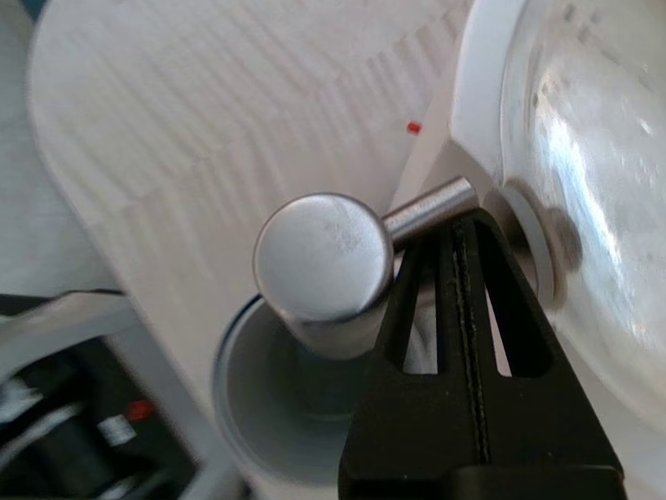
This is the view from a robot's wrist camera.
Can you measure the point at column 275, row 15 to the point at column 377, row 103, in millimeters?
101 millimeters.

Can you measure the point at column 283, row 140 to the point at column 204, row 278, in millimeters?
108 millimeters.

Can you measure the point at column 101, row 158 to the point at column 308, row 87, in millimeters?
149 millimeters.

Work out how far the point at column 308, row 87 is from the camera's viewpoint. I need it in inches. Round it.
15 inches.

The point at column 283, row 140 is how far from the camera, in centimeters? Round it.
37 centimeters.

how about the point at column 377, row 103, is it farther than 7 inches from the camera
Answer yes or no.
Yes.

